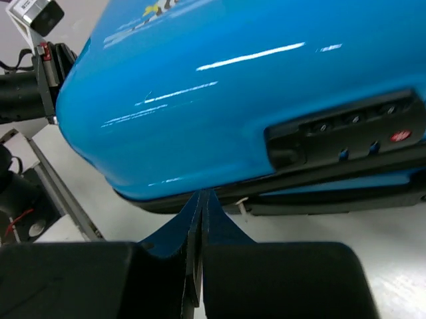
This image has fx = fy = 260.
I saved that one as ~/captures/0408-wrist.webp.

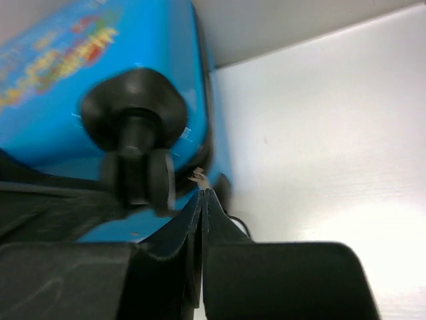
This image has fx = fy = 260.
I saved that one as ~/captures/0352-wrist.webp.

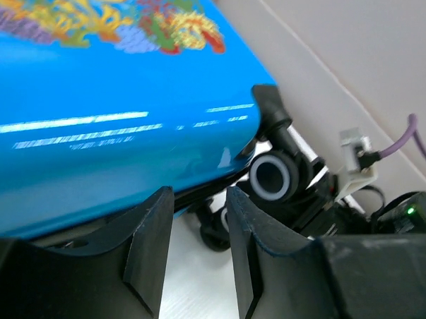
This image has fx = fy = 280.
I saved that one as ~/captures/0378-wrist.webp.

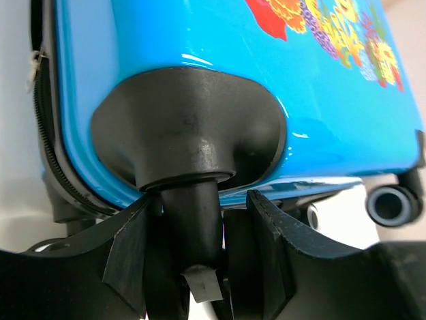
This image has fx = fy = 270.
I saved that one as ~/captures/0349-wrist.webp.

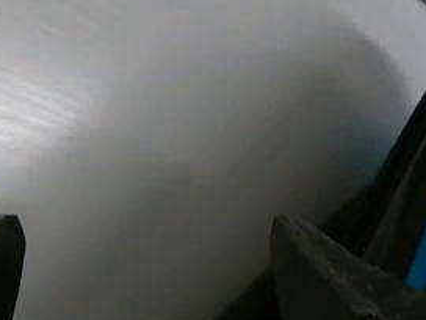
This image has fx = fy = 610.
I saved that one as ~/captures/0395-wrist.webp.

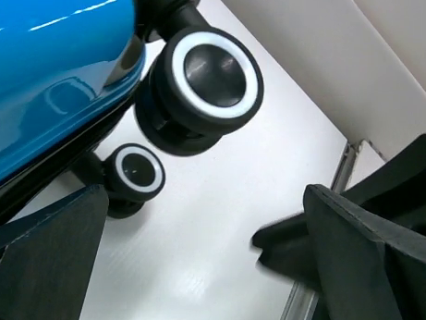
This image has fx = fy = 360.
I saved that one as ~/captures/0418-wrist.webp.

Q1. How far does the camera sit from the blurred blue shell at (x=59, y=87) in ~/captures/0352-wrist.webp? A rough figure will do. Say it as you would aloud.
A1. twenty-five centimetres

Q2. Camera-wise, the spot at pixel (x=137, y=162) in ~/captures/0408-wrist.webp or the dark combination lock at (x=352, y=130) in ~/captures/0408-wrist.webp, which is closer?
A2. the dark combination lock at (x=352, y=130) in ~/captures/0408-wrist.webp

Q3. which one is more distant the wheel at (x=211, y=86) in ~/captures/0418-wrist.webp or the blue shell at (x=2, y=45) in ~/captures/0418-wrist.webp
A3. the wheel

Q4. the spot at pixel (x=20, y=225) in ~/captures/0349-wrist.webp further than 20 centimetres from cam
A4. yes

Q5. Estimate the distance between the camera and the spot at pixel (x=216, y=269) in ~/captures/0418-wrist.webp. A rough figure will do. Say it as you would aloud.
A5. thirty-eight centimetres

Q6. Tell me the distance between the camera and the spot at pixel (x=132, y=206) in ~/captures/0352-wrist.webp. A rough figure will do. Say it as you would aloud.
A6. eighteen centimetres

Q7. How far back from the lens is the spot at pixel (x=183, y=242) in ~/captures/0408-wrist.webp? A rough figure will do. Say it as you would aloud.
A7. eight centimetres

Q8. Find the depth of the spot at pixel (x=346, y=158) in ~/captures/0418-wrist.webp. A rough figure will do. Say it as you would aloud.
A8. sixty-two centimetres

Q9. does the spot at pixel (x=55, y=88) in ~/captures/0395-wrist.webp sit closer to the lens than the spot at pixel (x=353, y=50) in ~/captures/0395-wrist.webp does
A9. yes

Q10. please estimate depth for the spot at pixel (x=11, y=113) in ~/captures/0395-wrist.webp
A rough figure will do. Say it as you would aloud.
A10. nineteen centimetres

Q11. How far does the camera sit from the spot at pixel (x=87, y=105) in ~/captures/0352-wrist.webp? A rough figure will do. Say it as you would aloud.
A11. twenty-one centimetres

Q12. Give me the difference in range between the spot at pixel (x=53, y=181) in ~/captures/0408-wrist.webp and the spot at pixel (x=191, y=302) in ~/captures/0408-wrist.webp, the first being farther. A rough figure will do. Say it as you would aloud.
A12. forty-two centimetres

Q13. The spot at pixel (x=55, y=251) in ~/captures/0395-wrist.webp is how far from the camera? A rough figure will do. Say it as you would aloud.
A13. twenty-one centimetres

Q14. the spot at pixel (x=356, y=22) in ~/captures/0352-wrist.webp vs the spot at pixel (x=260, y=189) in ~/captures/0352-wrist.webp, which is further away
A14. the spot at pixel (x=356, y=22) in ~/captures/0352-wrist.webp

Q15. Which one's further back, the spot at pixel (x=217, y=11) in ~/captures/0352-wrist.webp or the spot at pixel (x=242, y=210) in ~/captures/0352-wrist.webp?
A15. the spot at pixel (x=217, y=11) in ~/captures/0352-wrist.webp

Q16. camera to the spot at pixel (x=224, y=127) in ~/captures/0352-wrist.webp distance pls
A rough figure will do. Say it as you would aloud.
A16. forty-four centimetres

